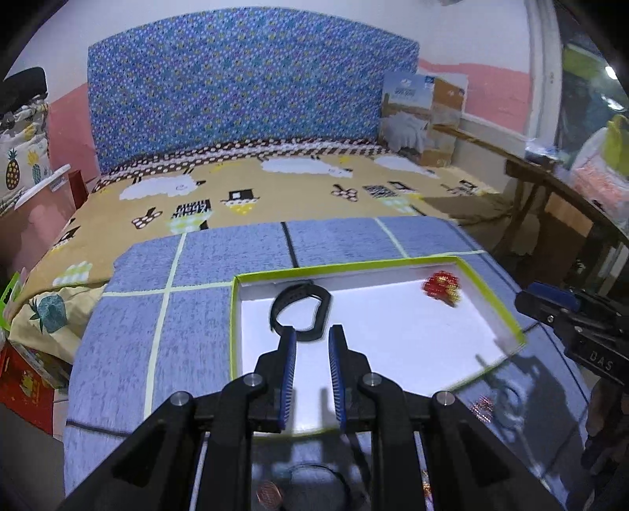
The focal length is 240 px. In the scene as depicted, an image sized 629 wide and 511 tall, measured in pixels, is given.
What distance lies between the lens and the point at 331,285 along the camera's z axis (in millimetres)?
259

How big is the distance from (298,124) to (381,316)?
127.4 centimetres

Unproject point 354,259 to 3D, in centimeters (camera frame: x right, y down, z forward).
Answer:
(5.7, -1.4, 31.0)

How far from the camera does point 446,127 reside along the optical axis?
46.2 cm

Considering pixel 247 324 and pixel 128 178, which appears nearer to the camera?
pixel 247 324

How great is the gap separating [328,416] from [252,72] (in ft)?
4.495

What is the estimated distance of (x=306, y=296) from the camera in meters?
0.247

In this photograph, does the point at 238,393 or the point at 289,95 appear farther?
the point at 289,95

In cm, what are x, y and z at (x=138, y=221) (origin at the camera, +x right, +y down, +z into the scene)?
(-44.3, -12.5, 49.6)

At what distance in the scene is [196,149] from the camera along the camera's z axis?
41.03 inches

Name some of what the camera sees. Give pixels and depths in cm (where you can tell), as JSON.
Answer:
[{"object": "wooden table", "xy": [550, 177]}, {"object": "yellow sheet", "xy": [295, 188], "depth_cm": 69.0}, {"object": "black wristband", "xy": [300, 310], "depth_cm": 23.9}]

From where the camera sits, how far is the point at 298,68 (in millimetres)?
947

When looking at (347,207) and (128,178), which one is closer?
(347,207)

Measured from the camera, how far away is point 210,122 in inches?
39.34

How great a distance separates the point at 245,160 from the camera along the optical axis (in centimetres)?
91.7

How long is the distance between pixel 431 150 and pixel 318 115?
654mm

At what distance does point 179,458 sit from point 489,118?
5.277 ft

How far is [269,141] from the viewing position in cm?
115.9
